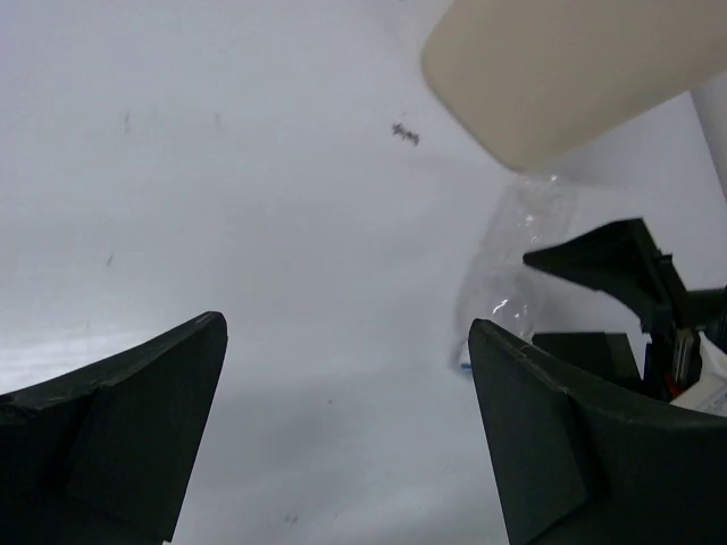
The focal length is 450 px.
(1) Give me the side offset to the cream-beige bin located at (568, 68), measured from the fingertips. No need to be exact.
Solution: right: 0.17 m
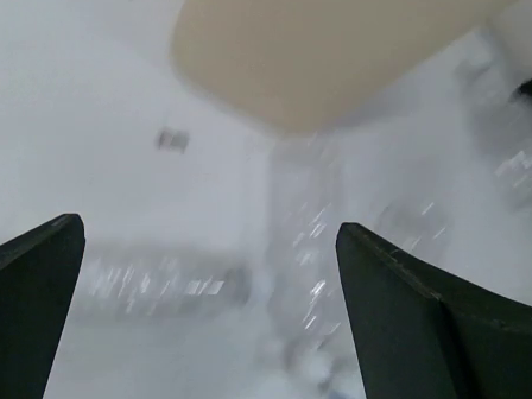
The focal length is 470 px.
(2) Give me the side offset to the blurred bottle located at (162, 286), measured from the fingertips. No need to be exact.
Solution: left: 0.05 m
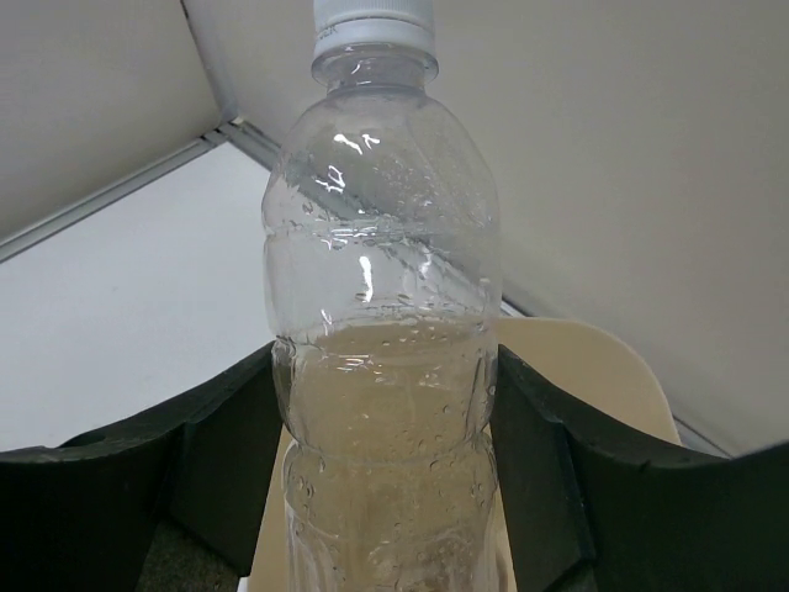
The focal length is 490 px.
(3) Give me the side offset to the bin located at (598, 365), measured from the fingertips. No need to be exact.
Solution: right: 0.12 m
